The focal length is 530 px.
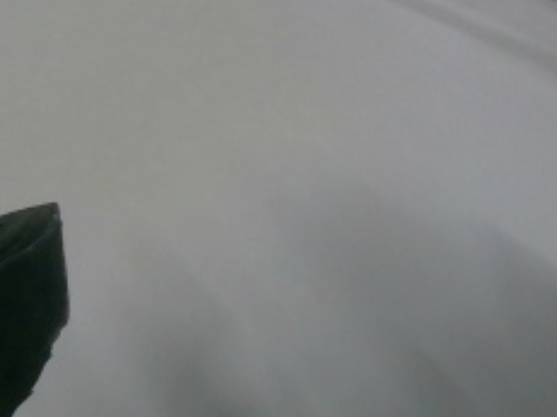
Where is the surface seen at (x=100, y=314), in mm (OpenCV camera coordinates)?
(-51, 30, 148)

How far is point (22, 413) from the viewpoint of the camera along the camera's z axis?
5.27 inches

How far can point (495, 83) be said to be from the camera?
0.18 metres

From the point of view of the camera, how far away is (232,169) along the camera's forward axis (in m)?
0.17

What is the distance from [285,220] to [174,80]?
8.3 cm

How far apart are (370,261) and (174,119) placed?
0.300ft

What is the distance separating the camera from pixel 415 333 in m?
0.14

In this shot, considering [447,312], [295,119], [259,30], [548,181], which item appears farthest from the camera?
[259,30]

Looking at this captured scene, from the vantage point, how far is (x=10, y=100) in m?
0.21

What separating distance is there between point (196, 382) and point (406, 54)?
5.52 inches

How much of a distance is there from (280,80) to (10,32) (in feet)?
0.45

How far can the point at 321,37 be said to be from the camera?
8.31 inches

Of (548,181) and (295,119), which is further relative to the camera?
(295,119)

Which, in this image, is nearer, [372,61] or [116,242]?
[116,242]

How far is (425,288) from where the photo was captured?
0.467 ft

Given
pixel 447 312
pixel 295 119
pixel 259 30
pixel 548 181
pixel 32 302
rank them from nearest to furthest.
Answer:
pixel 32 302 < pixel 447 312 < pixel 548 181 < pixel 295 119 < pixel 259 30

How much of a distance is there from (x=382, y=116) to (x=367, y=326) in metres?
0.08

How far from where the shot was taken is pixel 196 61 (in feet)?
0.69

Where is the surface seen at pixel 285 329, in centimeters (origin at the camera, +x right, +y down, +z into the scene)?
(0.2, 3.2, 14.0)

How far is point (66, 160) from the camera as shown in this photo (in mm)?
186

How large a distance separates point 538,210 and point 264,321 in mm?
85

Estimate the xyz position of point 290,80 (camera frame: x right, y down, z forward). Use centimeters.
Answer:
(0.5, -4.9, 19.8)

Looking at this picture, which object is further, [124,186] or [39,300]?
[124,186]
